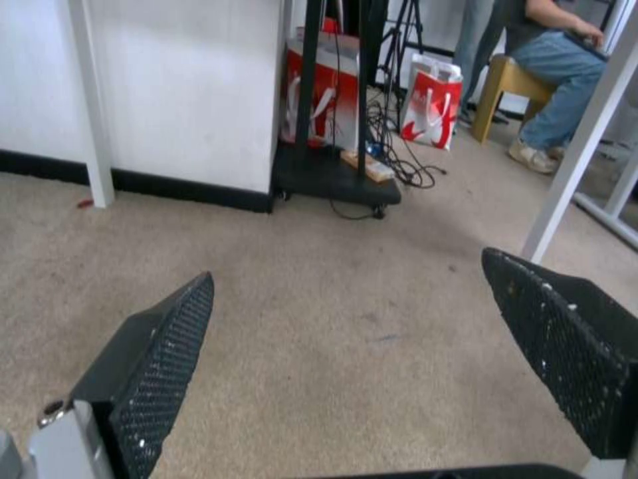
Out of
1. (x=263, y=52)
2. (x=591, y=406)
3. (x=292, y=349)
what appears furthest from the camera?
(x=263, y=52)

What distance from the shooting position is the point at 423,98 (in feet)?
5.456

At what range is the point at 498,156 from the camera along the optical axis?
6.265 feet

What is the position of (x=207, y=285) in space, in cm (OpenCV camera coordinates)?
(-3.8, 1.0, 11.0)

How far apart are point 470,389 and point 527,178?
1413mm

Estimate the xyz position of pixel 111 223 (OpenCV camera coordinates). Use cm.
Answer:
(-51.7, -4.1, 79.8)

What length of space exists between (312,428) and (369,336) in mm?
217

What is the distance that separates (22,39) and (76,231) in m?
0.365

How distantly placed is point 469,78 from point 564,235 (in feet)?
3.800

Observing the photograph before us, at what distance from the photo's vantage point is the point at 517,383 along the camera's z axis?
2.140ft

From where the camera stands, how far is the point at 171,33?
2.514 ft

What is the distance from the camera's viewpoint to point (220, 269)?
74.9cm

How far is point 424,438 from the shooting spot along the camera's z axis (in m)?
0.530

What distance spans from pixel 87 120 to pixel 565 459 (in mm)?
1094

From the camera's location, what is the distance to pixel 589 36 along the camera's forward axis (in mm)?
1670

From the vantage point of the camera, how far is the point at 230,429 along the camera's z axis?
0.485 m

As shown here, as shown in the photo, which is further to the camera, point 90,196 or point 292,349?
point 90,196

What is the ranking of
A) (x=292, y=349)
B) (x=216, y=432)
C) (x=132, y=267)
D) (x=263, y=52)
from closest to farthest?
1. (x=216, y=432)
2. (x=292, y=349)
3. (x=132, y=267)
4. (x=263, y=52)

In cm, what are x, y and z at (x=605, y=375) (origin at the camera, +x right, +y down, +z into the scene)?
(6.2, 2.1, 7.0)

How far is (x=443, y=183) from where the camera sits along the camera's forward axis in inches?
54.99

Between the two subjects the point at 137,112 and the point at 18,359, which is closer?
the point at 18,359

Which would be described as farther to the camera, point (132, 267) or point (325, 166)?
point (325, 166)

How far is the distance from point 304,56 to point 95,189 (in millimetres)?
612
